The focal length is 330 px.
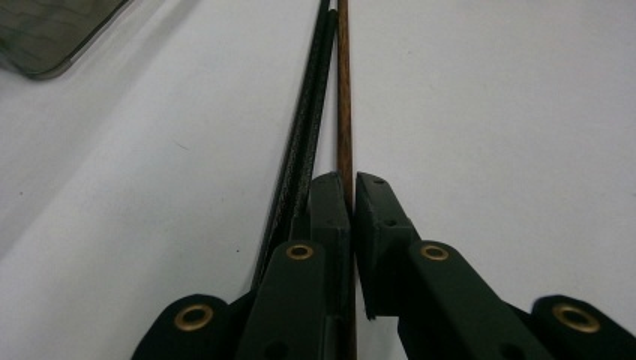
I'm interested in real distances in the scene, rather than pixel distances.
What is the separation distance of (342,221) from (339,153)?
0.04 meters

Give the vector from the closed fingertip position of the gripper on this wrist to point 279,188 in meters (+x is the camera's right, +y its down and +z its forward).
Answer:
(-0.023, -0.005, 0.001)

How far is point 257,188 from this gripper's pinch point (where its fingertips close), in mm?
33

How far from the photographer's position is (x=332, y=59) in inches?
5.88

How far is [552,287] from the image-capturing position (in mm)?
110

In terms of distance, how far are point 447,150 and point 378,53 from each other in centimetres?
5.8

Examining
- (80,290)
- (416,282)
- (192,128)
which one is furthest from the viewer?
(192,128)

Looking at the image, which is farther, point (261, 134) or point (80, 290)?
point (261, 134)

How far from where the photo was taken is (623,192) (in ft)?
0.42

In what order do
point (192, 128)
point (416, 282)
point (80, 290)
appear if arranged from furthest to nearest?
1. point (192, 128)
2. point (80, 290)
3. point (416, 282)

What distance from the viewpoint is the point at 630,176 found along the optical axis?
132mm

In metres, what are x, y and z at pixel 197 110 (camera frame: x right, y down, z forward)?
(-0.050, -0.029, 0.133)

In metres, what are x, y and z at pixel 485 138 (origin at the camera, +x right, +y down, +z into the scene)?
(0.070, -0.017, 0.136)

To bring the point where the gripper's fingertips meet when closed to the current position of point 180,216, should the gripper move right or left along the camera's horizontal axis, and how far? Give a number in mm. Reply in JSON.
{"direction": "left", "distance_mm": 58}

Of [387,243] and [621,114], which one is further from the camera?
[621,114]

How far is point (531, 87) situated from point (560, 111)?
0.02 m

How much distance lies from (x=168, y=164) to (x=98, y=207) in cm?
2.8

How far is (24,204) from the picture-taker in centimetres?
11.2

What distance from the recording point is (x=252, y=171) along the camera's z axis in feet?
0.40

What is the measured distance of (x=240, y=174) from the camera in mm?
122

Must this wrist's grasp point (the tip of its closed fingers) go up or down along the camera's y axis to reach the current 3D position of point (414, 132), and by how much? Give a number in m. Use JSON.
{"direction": "up", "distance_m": 0.027}

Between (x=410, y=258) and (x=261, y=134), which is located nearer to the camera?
(x=410, y=258)

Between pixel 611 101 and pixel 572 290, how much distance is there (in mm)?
96

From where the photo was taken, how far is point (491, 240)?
0.12 metres

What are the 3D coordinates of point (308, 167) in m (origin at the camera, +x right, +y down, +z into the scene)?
(-0.003, -0.004, 0.106)

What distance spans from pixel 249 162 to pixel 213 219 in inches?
1.00

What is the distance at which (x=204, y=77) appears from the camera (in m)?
0.14
